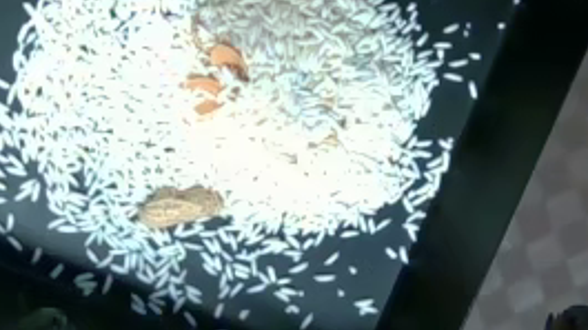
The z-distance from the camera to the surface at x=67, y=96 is 236 mm.
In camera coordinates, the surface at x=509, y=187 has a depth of 238 mm.
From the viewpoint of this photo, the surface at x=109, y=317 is 250 mm away.
